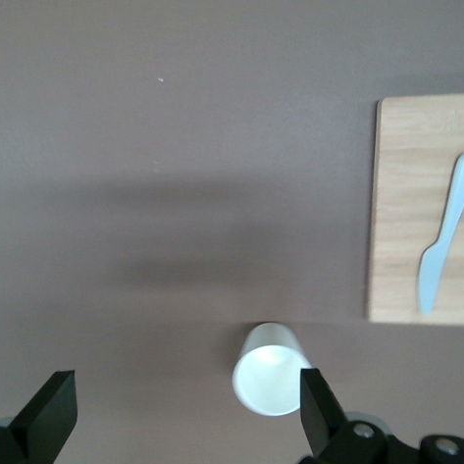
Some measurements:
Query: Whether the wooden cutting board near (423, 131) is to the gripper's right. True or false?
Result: true
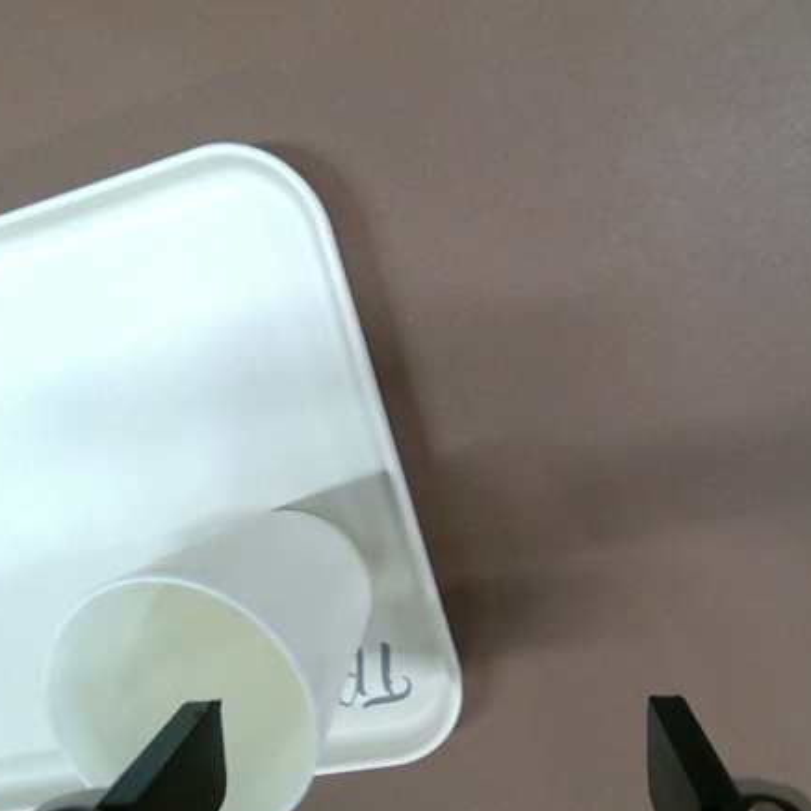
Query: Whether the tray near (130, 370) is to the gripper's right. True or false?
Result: false
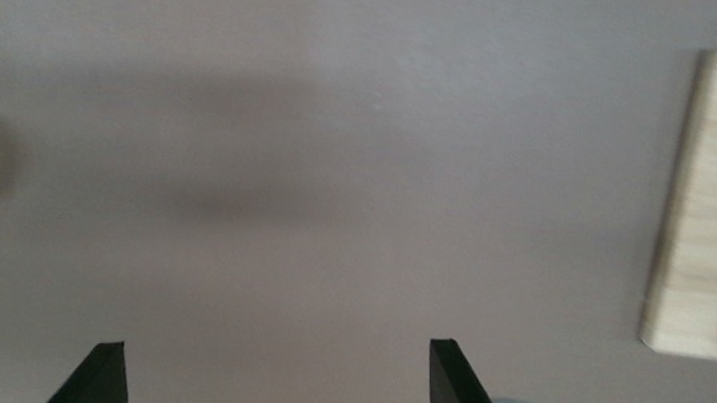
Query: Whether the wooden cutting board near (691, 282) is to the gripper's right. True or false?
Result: true
